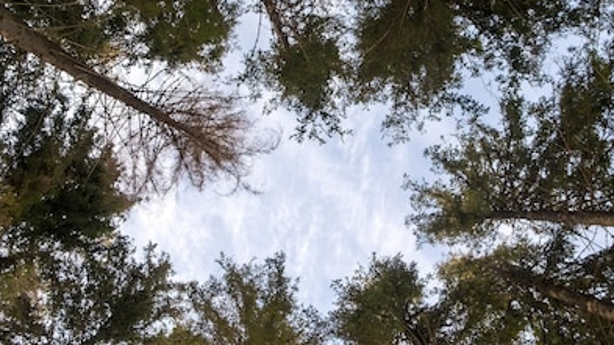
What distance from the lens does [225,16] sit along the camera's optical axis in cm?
752

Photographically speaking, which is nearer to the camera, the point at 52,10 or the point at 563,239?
the point at 52,10

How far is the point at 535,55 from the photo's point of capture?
8535mm

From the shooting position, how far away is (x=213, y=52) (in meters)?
7.79

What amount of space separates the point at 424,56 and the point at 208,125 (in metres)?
3.19

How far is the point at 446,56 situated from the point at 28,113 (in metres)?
5.71

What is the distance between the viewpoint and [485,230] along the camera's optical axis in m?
9.94

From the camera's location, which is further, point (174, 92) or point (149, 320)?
point (149, 320)

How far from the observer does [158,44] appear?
6969 mm

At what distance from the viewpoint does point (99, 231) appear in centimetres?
977

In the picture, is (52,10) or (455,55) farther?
(455,55)

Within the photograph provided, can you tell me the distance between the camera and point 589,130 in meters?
8.05

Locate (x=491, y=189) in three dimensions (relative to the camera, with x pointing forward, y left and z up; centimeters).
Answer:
(968, -291, -27)

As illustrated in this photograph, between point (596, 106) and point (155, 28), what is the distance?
5.48m

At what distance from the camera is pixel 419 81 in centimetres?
933

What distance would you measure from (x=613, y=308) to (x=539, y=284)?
1.90 meters

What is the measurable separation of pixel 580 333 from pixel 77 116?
25.4 ft

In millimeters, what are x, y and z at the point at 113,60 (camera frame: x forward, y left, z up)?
(7463, 2225, 1291)

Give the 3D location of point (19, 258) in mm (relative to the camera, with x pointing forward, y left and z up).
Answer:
(9333, 4156, -1257)

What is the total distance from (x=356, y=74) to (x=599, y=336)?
5.11 m

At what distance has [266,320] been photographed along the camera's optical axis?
31.6 ft
